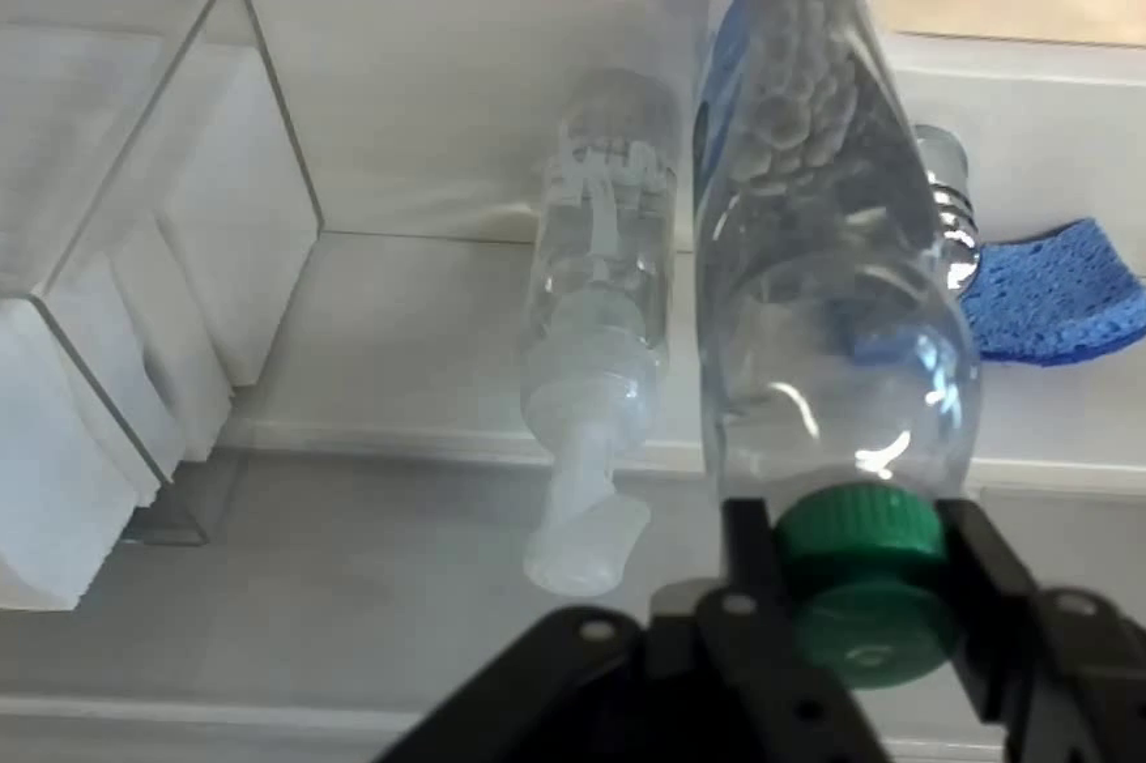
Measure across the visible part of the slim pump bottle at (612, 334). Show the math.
Physical size ≈ 4.5 cm
Edges: (524, 326), (666, 339)
Size in the image = √((666 - 524)² + (339 - 326)²) = 143 px
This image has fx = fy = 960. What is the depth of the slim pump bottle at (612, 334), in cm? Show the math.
Depth = focal length × physical size / size in the image = 960 × 4.5 / 143 = 30.2 cm
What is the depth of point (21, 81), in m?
0.299
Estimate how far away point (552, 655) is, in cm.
11.6
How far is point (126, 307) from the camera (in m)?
0.257
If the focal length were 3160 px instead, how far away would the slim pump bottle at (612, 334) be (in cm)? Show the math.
Depth = focal length × physical size / size in the image = 3160 × 4.5 / 143 = 99.4 cm
